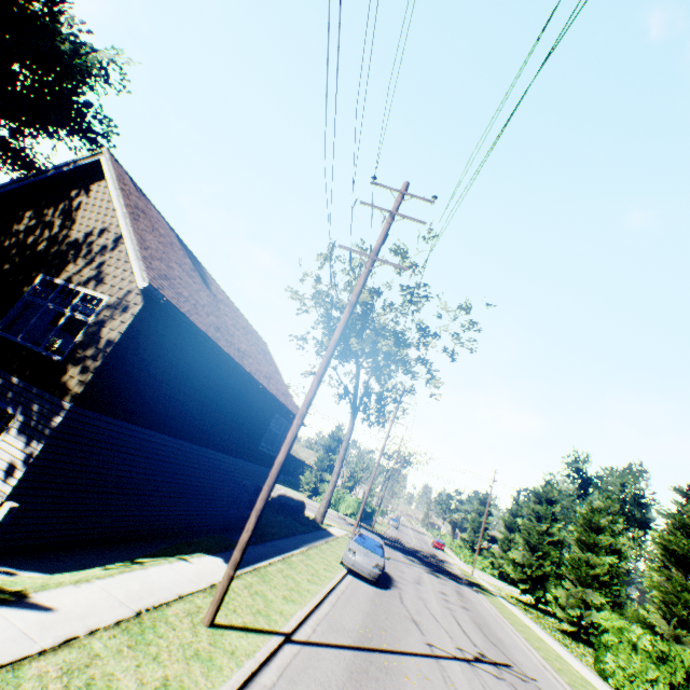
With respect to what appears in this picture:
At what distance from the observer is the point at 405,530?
238 ft

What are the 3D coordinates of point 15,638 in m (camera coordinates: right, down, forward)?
(-4.15, 3.71, 4.35)

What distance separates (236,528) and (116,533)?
9056mm

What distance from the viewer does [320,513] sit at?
2788 centimetres

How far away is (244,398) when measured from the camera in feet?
51.4

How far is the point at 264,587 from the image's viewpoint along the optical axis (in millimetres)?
9469

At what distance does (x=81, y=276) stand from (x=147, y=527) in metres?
8.69

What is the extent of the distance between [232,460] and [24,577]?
1004 centimetres

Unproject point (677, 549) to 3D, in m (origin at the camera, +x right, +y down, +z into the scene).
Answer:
(21.09, 12.95, 21.88)

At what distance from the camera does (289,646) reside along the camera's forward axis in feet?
23.8

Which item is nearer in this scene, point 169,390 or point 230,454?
point 169,390

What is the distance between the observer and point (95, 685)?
13.7 ft

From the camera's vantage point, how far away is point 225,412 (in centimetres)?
1461

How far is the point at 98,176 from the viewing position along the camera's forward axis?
12320 millimetres

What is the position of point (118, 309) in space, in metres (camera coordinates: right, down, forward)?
(-6.21, -0.96, 9.45)

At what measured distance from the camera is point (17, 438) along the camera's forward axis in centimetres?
818

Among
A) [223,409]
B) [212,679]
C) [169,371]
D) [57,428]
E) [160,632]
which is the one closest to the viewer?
[212,679]

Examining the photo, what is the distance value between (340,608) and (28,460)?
9433 mm

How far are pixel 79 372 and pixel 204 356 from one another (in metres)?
3.98

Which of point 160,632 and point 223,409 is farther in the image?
point 223,409

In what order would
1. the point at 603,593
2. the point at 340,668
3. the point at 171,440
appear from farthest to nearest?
the point at 603,593 > the point at 171,440 > the point at 340,668

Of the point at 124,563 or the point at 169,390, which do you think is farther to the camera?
the point at 169,390

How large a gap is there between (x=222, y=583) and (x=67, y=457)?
529 cm
